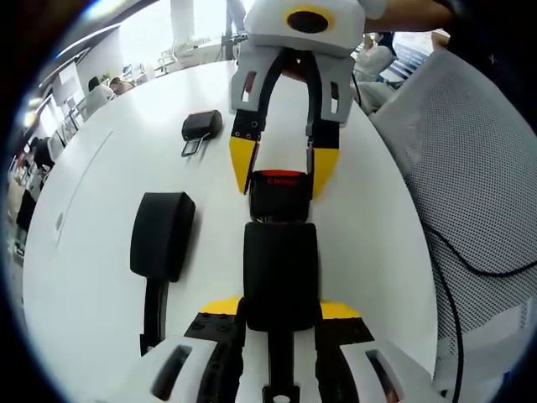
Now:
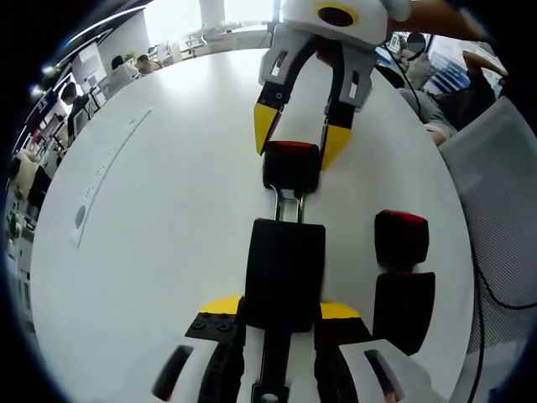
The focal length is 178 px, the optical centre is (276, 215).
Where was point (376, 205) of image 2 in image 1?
hidden
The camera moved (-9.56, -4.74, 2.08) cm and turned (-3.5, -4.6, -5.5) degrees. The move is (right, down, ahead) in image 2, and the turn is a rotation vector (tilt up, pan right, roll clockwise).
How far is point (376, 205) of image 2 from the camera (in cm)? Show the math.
Same point in image 1: hidden, so can't triangulate
Depth ≈ 16.0 cm
